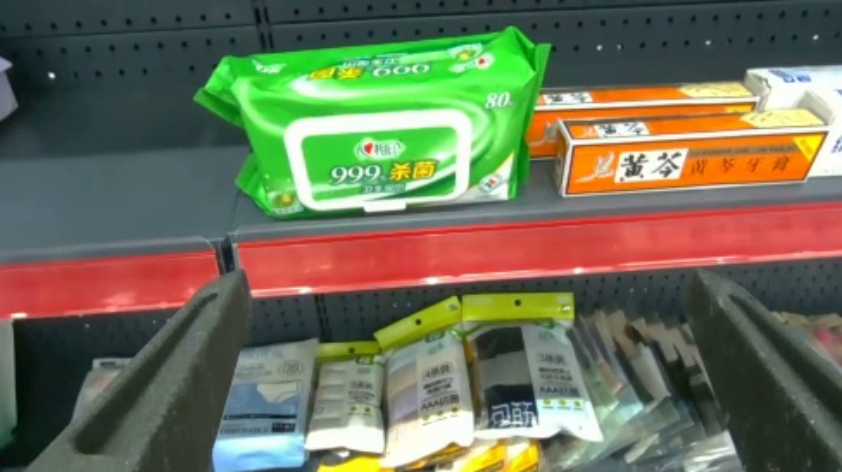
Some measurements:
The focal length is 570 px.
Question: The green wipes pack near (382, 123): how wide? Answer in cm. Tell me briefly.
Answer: Maybe 10.6 cm.

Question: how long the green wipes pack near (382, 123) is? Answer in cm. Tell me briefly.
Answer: Somewhere around 17.5 cm.

